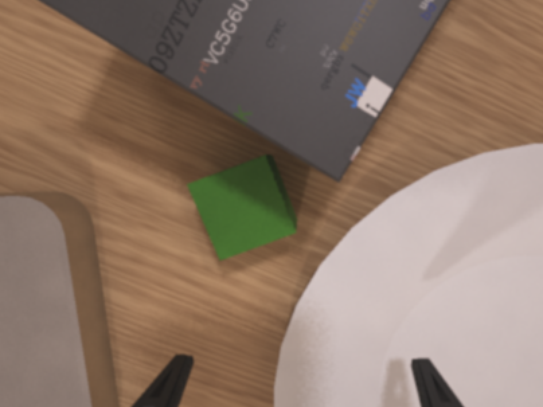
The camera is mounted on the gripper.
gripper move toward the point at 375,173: Right by 3.0 centimetres, up by 5.4 centimetres, forward by 5.2 centimetres.
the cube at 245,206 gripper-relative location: Left by 1.9 centimetres, up by 5.6 centimetres, forward by 1.9 centimetres.
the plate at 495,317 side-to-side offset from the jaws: Right by 8.6 centimetres.
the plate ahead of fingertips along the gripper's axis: 2.7 centimetres.
